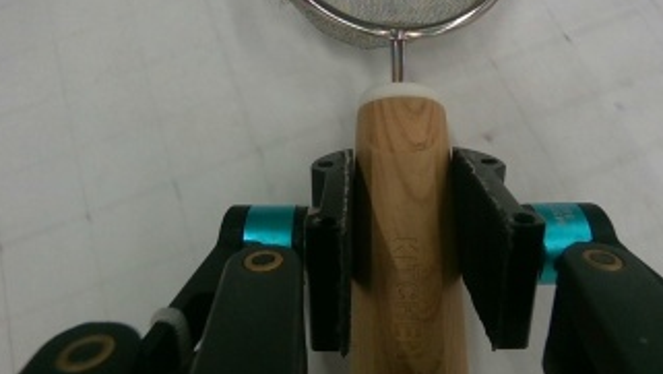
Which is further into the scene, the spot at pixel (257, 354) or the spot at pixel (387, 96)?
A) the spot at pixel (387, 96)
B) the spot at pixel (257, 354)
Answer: A
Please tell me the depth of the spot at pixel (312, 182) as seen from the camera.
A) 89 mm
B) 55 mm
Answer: A
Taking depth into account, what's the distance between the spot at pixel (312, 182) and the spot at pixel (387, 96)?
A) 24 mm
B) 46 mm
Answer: A
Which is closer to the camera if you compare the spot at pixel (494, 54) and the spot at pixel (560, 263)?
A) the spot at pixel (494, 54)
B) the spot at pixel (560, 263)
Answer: B
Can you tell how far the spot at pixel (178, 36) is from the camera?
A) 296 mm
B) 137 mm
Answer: B
